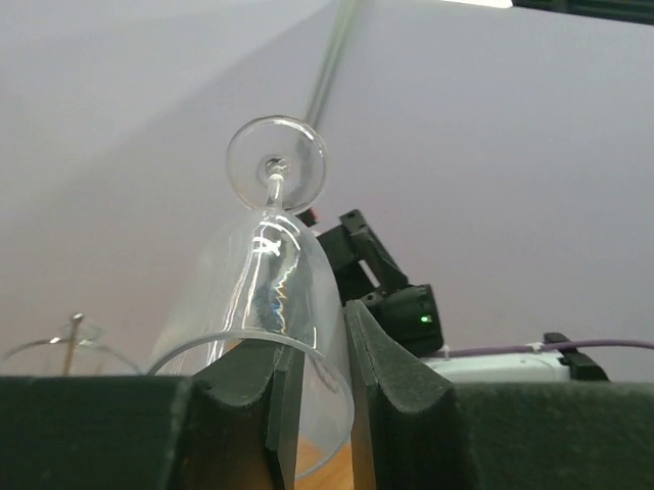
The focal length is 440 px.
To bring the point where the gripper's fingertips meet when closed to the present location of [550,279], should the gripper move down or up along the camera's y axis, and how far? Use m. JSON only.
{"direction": "down", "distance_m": 0.042}

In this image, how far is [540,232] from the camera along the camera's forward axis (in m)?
0.808

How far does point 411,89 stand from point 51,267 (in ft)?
2.450

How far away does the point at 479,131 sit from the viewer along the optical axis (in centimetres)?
85.8

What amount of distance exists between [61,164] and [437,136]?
0.674 meters

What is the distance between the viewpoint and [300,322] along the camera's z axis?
0.372 ft

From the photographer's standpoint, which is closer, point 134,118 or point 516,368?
point 516,368

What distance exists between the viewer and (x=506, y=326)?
0.841m

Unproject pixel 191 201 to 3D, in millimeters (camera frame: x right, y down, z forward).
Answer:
(-265, -85, 861)

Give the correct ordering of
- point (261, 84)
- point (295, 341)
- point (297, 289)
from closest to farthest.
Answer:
point (295, 341) → point (297, 289) → point (261, 84)

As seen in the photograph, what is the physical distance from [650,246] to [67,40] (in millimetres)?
934

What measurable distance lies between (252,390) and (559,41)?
91.8 cm

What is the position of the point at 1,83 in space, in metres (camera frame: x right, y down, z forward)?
(-0.404, -0.201, 0.541)

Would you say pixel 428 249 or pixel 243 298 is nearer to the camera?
pixel 243 298

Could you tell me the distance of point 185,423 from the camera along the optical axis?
34 mm

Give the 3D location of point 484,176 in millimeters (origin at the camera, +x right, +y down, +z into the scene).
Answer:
(306, -134, 856)

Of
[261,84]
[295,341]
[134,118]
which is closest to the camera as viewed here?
[295,341]

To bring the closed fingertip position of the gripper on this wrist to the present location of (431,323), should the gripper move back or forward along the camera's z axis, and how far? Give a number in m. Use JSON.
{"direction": "forward", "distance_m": 0.297}

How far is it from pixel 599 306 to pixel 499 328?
0.174m

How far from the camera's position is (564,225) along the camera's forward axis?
2.584 ft

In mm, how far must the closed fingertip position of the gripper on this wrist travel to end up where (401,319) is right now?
313

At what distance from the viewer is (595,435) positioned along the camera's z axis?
1.22 inches

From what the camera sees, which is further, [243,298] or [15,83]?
[15,83]

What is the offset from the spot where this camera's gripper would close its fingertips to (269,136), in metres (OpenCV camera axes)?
(-0.025, -0.069, 0.050)

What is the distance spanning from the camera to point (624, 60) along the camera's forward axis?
73.7cm

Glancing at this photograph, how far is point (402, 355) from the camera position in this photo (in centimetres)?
9.3

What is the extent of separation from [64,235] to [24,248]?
0.194ft
